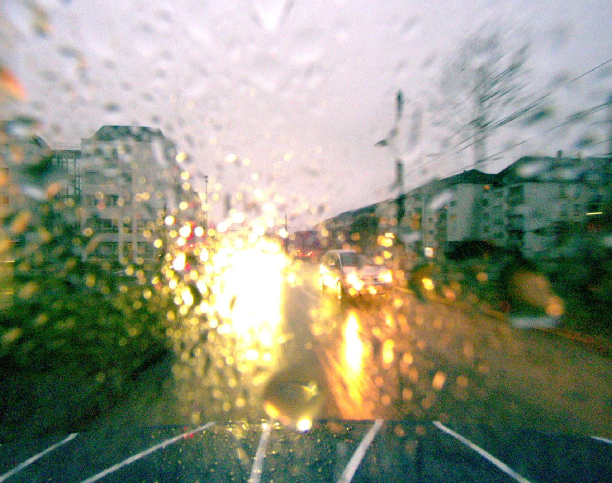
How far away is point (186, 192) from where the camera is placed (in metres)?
65.5

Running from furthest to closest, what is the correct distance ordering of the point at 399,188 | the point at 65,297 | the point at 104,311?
the point at 399,188
the point at 65,297
the point at 104,311

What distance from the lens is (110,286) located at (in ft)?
44.7

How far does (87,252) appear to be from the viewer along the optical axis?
4532 cm

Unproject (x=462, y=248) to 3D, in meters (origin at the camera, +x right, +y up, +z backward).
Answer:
(29.43, -1.57, -66.88)

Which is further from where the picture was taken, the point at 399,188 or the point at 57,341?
the point at 399,188

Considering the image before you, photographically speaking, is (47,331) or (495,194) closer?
(47,331)

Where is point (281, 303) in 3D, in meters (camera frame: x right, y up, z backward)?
(-0.90, -2.10, -10.94)

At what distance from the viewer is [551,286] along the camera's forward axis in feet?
48.6

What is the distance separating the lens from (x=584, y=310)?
881cm

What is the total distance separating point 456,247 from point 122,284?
68106mm

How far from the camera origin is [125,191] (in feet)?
155

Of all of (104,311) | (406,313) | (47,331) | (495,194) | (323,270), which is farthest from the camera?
(495,194)

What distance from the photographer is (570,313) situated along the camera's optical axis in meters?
8.36

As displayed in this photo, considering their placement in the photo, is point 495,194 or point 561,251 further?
point 495,194

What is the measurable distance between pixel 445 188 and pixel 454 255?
15.3 m

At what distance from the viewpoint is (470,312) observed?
8.35 m

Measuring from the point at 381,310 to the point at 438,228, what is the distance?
6951cm

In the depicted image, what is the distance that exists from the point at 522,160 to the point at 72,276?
78161 millimetres

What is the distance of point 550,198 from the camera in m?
63.7

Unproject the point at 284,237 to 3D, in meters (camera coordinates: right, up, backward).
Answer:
(-4.22, 0.65, -56.23)

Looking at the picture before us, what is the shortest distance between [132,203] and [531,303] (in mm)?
51027

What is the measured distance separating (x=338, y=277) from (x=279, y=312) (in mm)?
3063
